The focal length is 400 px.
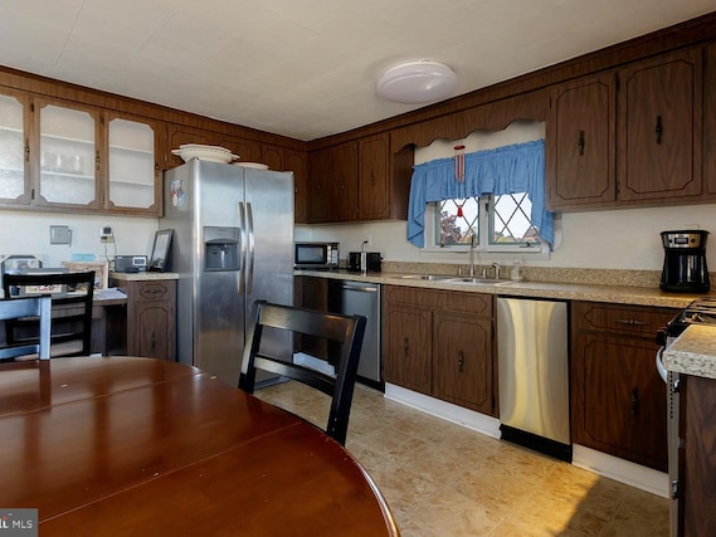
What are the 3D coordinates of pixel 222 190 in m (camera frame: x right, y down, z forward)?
(-1.08, -0.62, 3.20)

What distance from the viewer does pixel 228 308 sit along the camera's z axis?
3256 mm

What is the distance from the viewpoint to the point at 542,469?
220cm

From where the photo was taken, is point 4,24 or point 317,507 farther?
point 4,24

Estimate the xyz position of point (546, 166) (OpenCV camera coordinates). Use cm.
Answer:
(124, -67, 267)

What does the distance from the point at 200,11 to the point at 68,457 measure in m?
2.13

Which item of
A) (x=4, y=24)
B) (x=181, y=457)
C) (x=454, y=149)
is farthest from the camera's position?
(x=454, y=149)

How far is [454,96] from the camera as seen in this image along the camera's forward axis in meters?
3.13

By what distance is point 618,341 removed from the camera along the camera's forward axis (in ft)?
6.74

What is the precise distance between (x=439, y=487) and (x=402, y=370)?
3.75 feet

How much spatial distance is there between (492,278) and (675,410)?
80.8 inches

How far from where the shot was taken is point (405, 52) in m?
2.45

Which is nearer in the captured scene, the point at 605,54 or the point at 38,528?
the point at 38,528

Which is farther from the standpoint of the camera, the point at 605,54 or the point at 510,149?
the point at 510,149

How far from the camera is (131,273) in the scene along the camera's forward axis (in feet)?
10.3

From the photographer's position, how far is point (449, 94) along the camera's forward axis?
2.91m

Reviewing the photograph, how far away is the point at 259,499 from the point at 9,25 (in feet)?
9.44

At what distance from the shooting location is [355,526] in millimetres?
538

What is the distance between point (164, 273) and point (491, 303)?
96.7 inches

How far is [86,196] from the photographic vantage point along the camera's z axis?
9.98 feet

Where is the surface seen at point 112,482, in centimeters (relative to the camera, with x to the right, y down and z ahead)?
(-39, 34, 64)

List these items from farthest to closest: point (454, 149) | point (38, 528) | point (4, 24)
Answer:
point (454, 149) > point (4, 24) > point (38, 528)

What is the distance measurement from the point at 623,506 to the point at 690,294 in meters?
1.07
